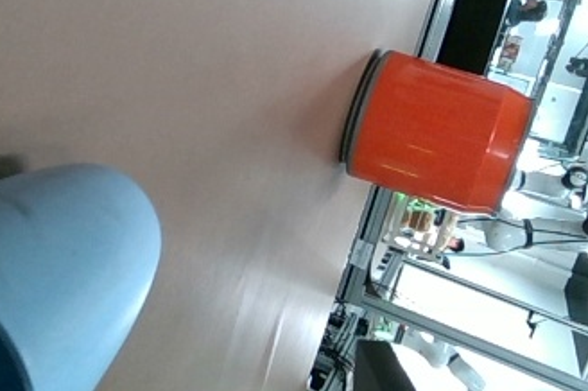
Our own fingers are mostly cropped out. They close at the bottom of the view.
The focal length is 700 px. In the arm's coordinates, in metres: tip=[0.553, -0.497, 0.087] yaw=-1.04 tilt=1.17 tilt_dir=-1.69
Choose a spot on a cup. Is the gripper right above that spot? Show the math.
Cup: at (0, 295)
Where the gripper would land: (49, 327)
Error right in the image ≈ -0.004 m
Error up in the image ≈ 0.013 m
Image right, in the arm's axes = (cos(yaw), sin(yaw)) = (cos(-1.04), sin(-1.04)) = (0.506, -0.862)
Image up, in the arm's axes = (-sin(yaw), cos(yaw)) = (0.862, 0.506)
Move = error right · image right + error up · image up = -0.004 · (0.506, -0.862) + 0.013 · (0.862, 0.506) = (0.009, 0.010) m
Target = tip + move = (0.553, -0.497) + (0.009, 0.010) = (0.562, -0.487) m
Distance to move = √(0.009² + 0.010²) = 0.013 m
Lined up (within 0.02 m)? 0.013 < 0.02, so yes
